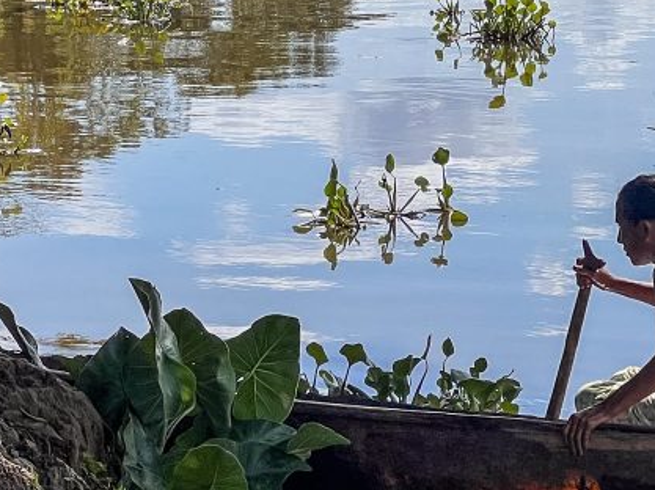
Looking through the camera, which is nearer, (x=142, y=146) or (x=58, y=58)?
(x=142, y=146)

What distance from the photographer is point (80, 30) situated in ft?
45.5

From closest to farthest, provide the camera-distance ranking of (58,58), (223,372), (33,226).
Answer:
(223,372) < (33,226) < (58,58)

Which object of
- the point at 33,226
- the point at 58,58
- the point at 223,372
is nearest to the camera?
the point at 223,372

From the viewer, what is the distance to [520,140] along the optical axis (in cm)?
1061

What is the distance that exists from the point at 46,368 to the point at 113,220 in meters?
4.14

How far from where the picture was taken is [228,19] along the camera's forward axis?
14458 mm

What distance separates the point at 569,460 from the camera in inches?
215

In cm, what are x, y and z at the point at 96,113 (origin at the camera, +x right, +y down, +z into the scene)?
(-145, -82, 1117)

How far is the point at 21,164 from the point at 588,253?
15.9 ft

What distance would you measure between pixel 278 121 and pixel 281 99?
0.58 metres

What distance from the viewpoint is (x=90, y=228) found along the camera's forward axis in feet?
28.8

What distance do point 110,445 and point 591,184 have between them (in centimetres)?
519

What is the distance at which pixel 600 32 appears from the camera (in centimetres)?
1402

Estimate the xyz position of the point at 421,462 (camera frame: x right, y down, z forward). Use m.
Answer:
(0.30, 0.70, 5.57)

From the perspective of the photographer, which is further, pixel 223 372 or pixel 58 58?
pixel 58 58

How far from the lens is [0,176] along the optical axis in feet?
32.1

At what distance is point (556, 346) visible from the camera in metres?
7.16

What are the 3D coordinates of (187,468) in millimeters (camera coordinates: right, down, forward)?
(-378, 606, 4705)

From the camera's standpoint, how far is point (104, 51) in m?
13.1

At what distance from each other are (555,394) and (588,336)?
135 cm

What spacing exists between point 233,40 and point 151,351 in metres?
8.91
